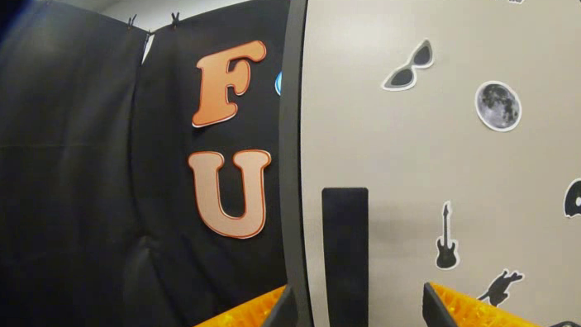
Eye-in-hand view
- Guess how far the point at 306,165 is from the lens. [centimetres] A rough figure will do.
= 21
- Tell me the distance from the viewpoint to the point at 534,126. [centimetres] A rough figure will do.
= 15
- Quick sanity check: the shoe cabinet door at 457,159 more than 30 cm out from the camera? True or false?
= False
- Tell me which of the point at 229,74 and the point at 575,97 is more distant from the lens.
= point at 229,74
- I want to know how far the point at 435,120 is from the camera. [centimetres] A rough figure will do.
= 18
- From the camera, how far is the point at 504,130? [centimetres] A rough figure will do.
= 16
